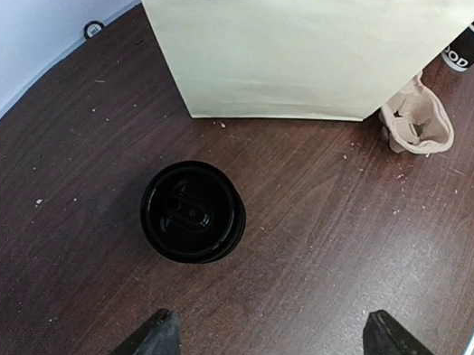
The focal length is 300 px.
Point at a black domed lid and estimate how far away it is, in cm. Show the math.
Location: (192, 206)
Endpoints: (193, 161), (193, 262)
Apparent size = 262 - 161 = 101 px
Real size ≈ 8.8 cm
Depth = focal length × real size / apparent size = 300 × 8.8 / 101 = 26.1 cm
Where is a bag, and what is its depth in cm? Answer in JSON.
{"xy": [278, 31], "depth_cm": 19.0}
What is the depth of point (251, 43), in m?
0.20
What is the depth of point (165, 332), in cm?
8.4
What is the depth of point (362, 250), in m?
0.32
